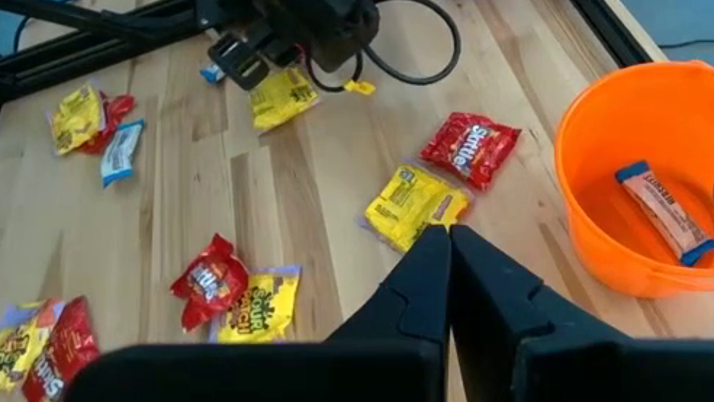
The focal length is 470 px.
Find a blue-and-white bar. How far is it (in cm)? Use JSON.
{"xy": [662, 215], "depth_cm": 35.6}
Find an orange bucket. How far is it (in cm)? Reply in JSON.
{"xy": [690, 177], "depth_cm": 37.1}
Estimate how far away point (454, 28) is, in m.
0.527
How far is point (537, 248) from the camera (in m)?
0.387
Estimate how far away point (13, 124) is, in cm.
60.2
